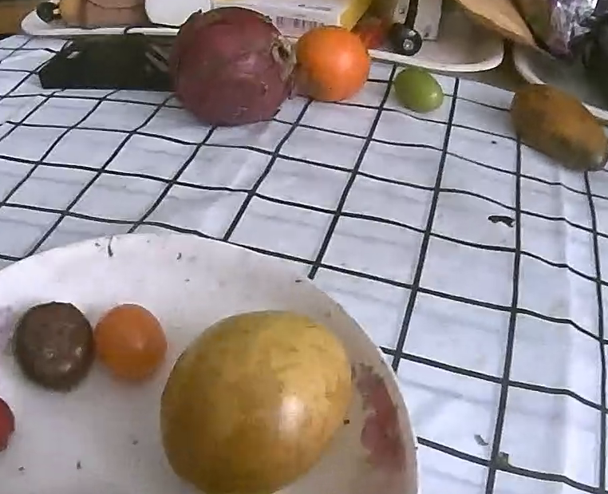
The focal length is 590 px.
I want to know how far the surface at (164, 332) is from the camera.
Answer: 0.235 meters
Find a small green fruit and give the pixel.
Answer: (417, 88)
Please report the distance between the lens and the dark brown fruit located at (54, 343).
Answer: 0.209 meters
For this image, is the white floral plate located at (100, 492) less than 0.4 meters away from the camera?
Answer: Yep
Do you have the red onion in sight?
Answer: Yep
Find the depth of the surface at (511, 384).
Answer: 0.233 meters
